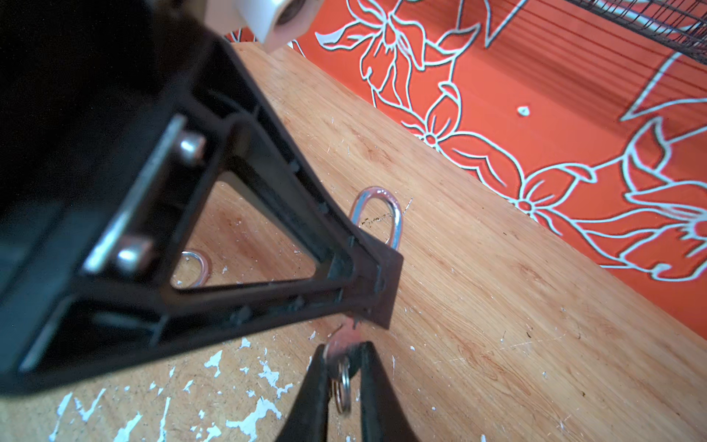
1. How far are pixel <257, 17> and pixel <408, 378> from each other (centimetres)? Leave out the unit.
27.0
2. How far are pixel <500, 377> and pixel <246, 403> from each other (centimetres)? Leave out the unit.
24.9
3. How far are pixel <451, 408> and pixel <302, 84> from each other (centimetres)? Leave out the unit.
57.9
